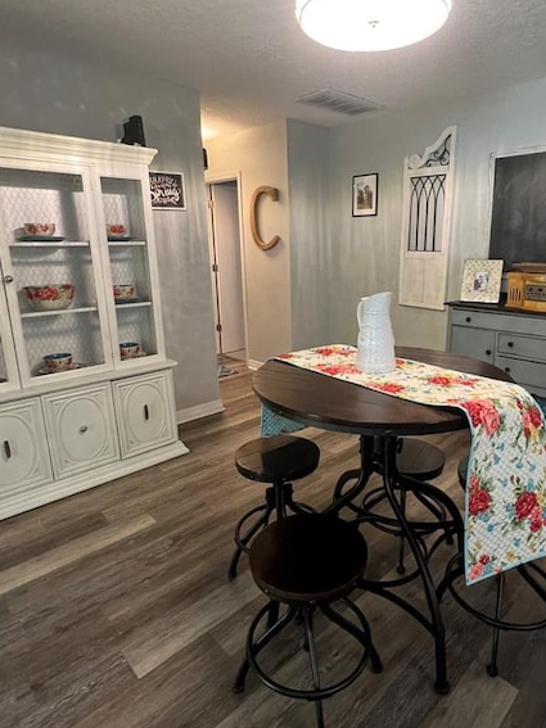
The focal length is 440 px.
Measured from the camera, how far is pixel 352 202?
13.4 ft

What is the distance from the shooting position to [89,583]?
2005mm

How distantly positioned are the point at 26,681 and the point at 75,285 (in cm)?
201

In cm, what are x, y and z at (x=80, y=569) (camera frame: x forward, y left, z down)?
(209, 82, 89)

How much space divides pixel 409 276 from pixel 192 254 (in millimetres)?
1839

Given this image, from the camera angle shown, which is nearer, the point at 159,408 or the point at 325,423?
the point at 325,423

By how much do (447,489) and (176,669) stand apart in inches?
63.0

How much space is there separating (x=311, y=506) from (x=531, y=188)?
8.51ft

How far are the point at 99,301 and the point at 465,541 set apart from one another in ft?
7.67

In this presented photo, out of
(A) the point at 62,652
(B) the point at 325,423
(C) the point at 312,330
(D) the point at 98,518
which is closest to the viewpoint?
(B) the point at 325,423

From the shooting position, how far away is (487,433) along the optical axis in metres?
1.25

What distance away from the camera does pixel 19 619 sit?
6.09 feet

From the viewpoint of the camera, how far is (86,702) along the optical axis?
1515 millimetres

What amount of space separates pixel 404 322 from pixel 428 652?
2835 millimetres

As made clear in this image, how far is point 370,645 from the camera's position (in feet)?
4.70

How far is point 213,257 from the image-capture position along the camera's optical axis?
5152mm

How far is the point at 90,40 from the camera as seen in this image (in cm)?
241

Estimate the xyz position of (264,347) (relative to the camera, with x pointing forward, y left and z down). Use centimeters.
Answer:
(471, 6, -19)

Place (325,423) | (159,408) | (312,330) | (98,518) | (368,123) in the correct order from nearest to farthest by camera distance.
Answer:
(325,423) → (98,518) → (159,408) → (368,123) → (312,330)

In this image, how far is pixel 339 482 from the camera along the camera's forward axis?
79.4 inches

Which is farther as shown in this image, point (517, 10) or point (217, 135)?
point (217, 135)

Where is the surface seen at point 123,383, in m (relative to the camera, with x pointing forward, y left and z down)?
(2.83, 0.88, 0.11)

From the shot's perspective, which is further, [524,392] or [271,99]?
[271,99]
